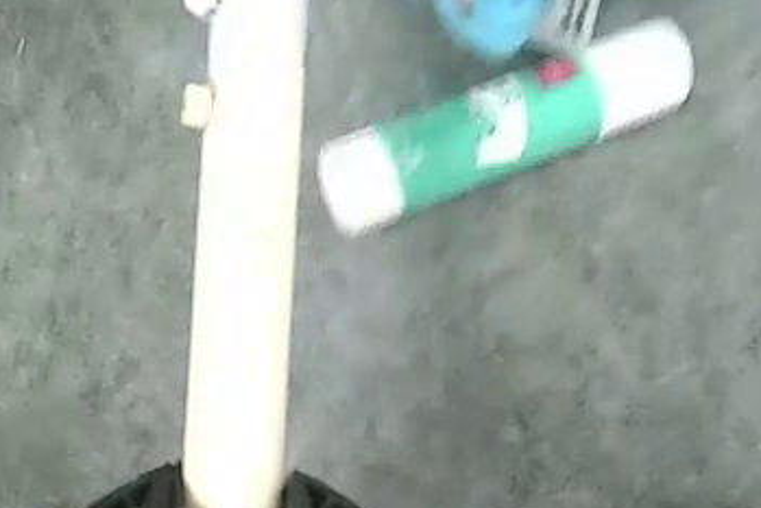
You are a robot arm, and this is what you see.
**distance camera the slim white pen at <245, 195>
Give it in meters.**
It's 0.125 m away.

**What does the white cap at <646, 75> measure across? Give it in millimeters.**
Somewhere near 24 mm.

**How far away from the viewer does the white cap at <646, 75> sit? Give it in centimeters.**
23.3 cm or so.

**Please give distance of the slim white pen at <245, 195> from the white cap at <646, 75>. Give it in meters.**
It comes to 0.147 m.

